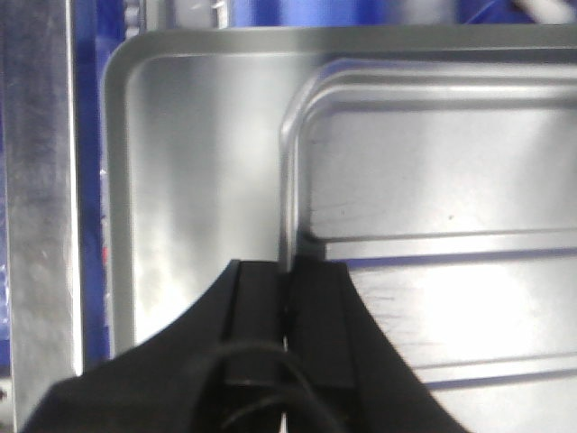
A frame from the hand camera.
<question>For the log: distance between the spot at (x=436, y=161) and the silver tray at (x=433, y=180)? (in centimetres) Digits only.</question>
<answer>0.7</answer>
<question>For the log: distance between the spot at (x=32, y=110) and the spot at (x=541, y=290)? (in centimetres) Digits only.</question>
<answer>23.0</answer>
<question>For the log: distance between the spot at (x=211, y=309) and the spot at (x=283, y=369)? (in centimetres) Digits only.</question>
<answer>2.1</answer>
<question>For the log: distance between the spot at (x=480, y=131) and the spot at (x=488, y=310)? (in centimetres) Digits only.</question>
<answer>6.4</answer>
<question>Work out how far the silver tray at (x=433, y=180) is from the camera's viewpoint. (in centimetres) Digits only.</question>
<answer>15.6</answer>
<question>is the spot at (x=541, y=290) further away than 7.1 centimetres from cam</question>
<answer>yes</answer>
